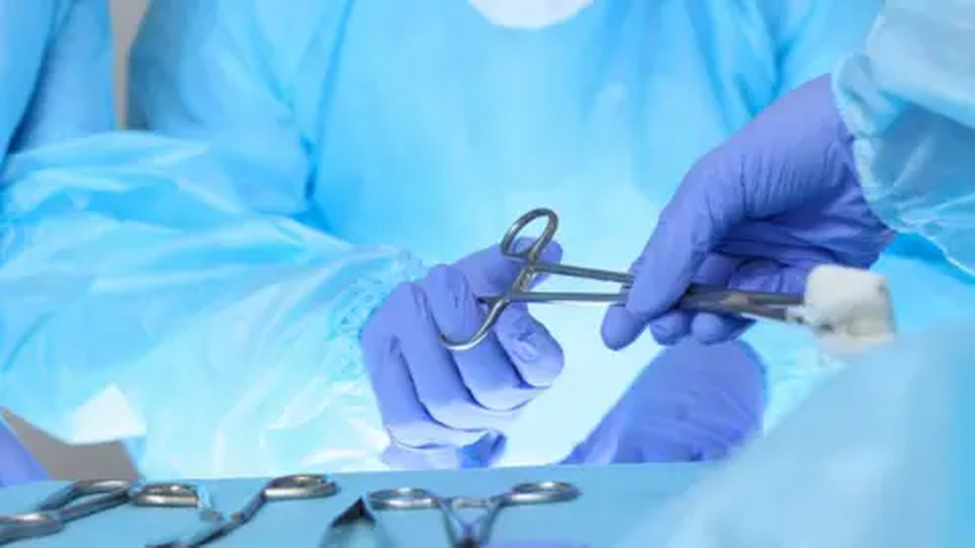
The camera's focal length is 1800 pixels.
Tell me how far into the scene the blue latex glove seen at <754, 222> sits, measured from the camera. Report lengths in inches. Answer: ~35.4 in.
